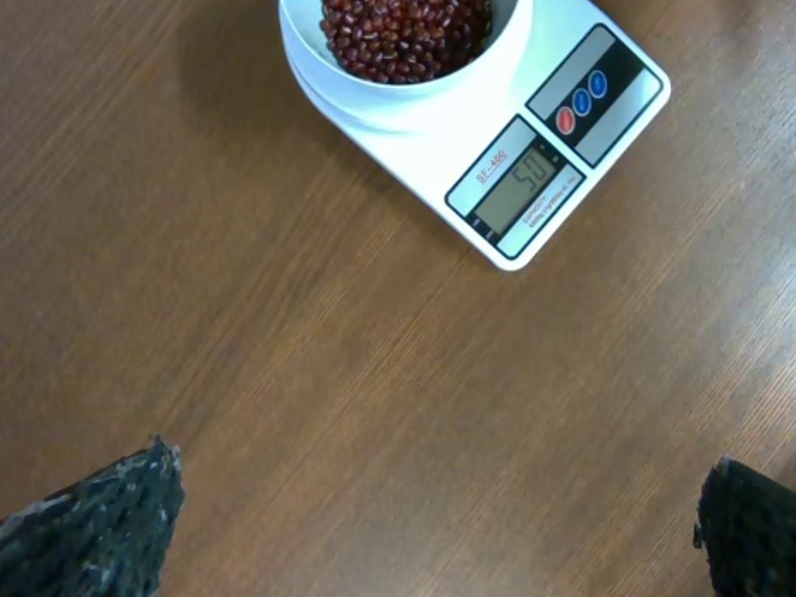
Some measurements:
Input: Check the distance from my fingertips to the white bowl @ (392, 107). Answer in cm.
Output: Approximately 25.5 cm.
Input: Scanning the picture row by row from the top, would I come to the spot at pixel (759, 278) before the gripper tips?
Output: Yes.
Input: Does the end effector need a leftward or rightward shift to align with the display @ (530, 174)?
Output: Right.
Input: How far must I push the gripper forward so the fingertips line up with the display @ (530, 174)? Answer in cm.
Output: That'd be 25.4 cm.
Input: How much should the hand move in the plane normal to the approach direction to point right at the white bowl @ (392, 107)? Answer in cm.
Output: The gripper should go 3.2 cm left and 2.6 cm up.
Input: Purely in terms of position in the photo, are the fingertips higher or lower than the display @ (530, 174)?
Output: In the photo, the fingertips appear lower than the display @ (530, 174).
